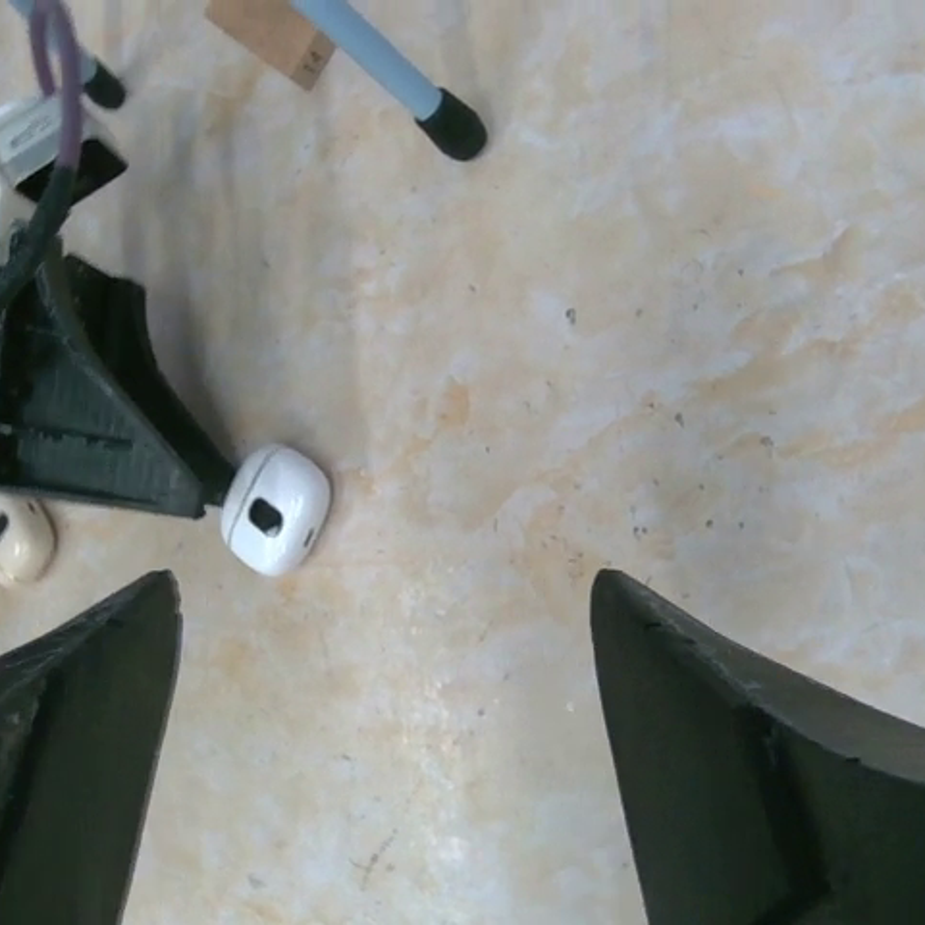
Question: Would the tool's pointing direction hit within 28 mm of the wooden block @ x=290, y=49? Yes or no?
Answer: no

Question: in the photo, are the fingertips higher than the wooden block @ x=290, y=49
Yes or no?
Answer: no

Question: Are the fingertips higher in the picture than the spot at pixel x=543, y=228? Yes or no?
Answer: no

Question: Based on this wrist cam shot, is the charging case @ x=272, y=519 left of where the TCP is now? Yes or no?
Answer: yes

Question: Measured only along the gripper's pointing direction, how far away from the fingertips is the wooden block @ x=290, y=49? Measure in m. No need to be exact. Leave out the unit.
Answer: 0.31

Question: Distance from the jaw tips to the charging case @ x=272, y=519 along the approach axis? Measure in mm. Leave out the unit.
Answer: 131

